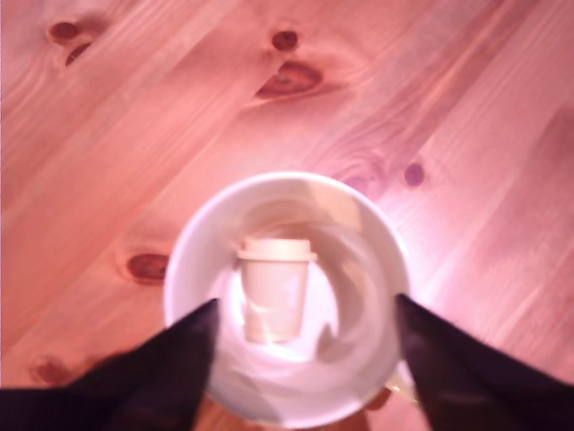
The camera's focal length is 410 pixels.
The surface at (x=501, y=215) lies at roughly 0.218m from the camera.
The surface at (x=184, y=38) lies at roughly 0.238m from the camera.
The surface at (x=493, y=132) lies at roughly 0.228m from the camera.
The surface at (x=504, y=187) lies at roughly 0.222m from the camera.
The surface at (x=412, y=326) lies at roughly 0.115m from the camera.
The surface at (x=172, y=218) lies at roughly 0.216m from the camera.
